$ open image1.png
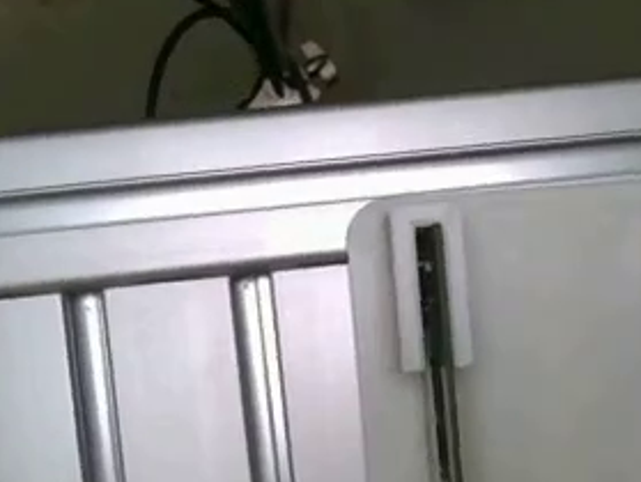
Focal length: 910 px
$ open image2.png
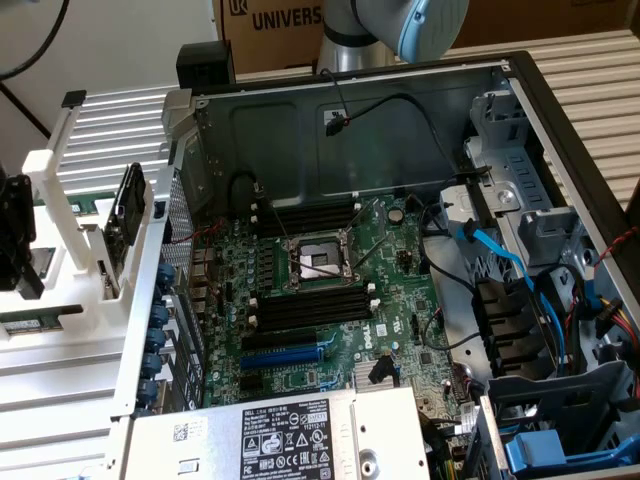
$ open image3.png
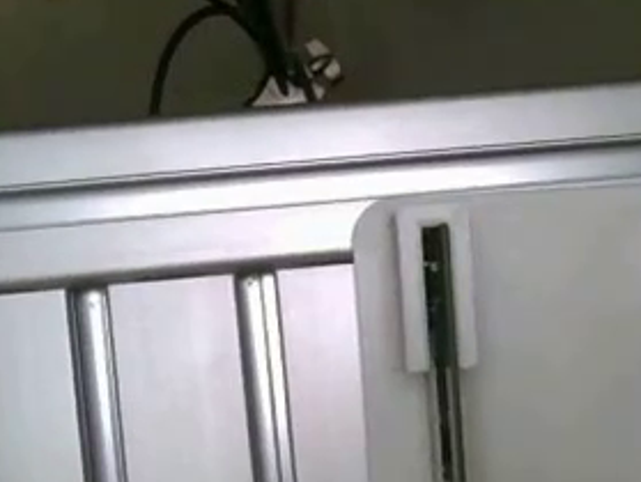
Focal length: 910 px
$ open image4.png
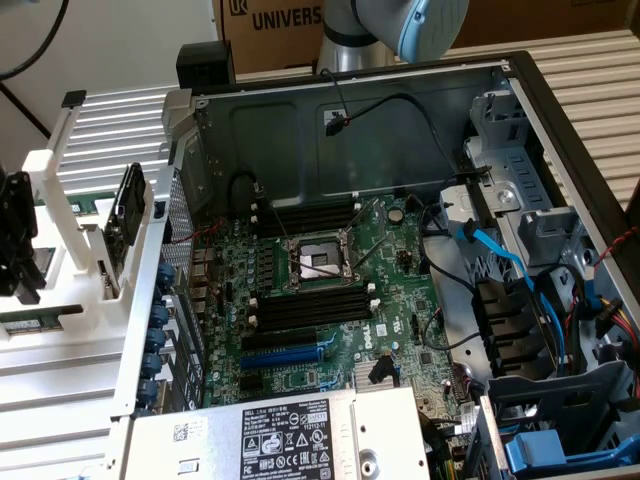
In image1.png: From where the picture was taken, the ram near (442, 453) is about 188 mm away.
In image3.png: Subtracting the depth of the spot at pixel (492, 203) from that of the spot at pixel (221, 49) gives 893 mm.
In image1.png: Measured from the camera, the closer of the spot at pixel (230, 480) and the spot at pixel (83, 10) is the spot at pixel (230, 480).
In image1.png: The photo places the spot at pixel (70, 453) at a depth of 217 mm.
